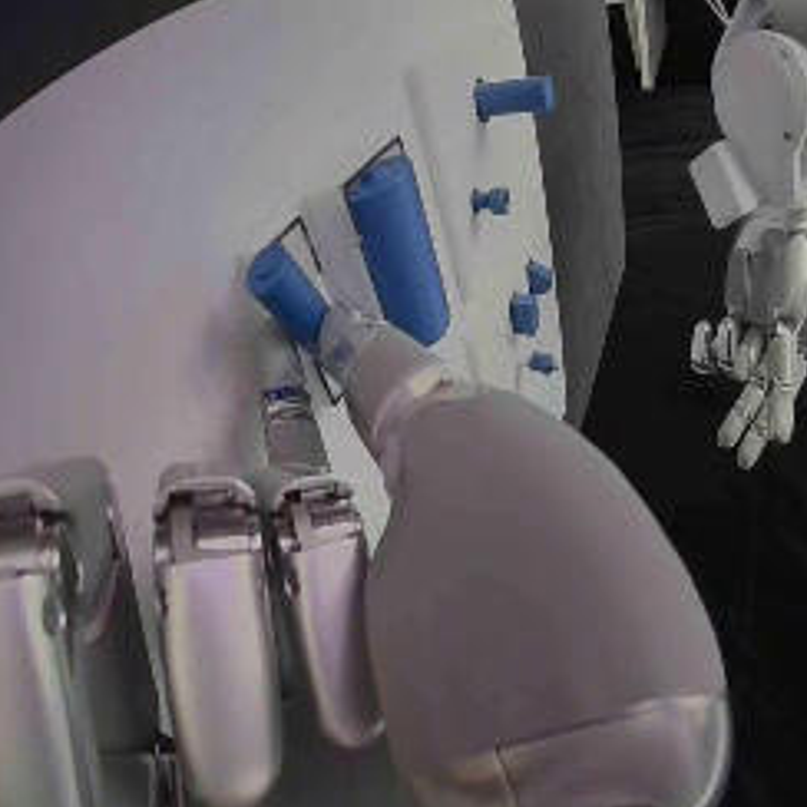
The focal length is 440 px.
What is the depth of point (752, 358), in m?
0.305
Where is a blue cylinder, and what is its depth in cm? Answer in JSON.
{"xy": [388, 213], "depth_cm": 15.1}
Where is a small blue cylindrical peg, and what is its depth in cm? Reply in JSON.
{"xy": [504, 97], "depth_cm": 21.7}
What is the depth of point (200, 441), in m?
0.134
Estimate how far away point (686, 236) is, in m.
1.296
